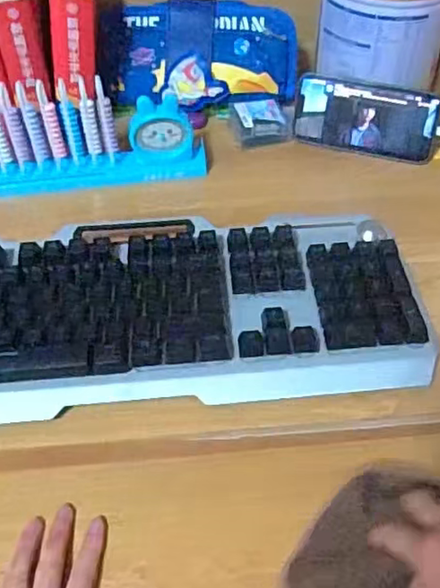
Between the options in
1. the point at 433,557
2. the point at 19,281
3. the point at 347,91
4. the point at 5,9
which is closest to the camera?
the point at 433,557

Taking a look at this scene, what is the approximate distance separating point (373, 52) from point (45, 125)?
32.8 centimetres

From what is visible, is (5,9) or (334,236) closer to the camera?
(334,236)

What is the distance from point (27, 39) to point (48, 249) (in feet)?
0.74

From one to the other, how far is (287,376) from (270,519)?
0.23 metres

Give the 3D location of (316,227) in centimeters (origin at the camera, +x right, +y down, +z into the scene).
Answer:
(8.3, -5.7, 50.4)

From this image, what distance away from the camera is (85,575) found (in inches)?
19.08

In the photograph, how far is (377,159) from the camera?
60.8cm

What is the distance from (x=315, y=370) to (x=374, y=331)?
0.05 meters

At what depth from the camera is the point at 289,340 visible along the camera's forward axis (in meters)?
0.43

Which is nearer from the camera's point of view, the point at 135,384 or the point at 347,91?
the point at 135,384

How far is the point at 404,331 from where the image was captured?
0.43 metres

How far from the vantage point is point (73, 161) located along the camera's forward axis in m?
0.59

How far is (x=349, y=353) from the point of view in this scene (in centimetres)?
43.1

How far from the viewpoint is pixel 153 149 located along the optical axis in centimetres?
58.2

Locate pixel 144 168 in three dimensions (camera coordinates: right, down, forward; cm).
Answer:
(-7.6, -12.7, 60.1)

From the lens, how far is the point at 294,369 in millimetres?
430

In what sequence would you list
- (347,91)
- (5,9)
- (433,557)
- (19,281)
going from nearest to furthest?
(433,557) < (19,281) < (5,9) < (347,91)

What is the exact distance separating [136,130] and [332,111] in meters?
0.20

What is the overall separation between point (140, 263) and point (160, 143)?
0.16m

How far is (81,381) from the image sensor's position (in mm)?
422

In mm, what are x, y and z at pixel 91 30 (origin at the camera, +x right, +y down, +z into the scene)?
(-122, -251, 561)
